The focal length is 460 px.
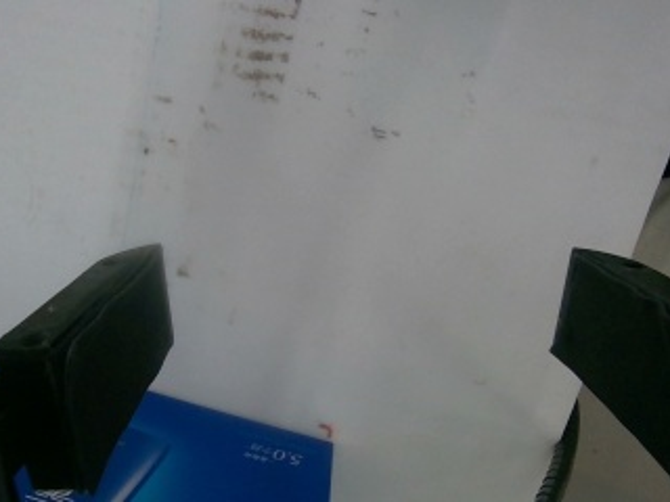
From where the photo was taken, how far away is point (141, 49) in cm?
25.7

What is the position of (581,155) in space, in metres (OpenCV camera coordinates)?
(0.140, -0.055, 0.264)

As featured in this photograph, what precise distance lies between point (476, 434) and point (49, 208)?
304 mm

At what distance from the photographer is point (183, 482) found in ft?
0.757

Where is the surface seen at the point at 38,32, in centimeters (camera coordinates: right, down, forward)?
(-17.3, -12.7, 25.6)

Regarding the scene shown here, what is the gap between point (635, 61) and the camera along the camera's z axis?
0.255 m

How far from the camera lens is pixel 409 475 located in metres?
0.299

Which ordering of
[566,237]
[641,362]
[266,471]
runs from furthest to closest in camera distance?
[566,237] > [266,471] > [641,362]

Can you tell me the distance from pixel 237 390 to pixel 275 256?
0.092 m

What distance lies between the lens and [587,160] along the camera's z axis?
0.867 feet

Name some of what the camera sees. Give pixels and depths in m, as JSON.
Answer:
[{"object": "blue box", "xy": [220, 461], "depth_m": 0.250}]

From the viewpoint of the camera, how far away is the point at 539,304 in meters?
0.279

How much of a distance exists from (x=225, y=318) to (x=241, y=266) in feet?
0.117

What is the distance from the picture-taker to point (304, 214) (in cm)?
27.1

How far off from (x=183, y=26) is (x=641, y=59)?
25.7 cm

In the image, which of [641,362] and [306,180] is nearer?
[641,362]

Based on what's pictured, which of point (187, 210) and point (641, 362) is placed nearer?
point (641, 362)

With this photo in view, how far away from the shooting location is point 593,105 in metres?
0.259
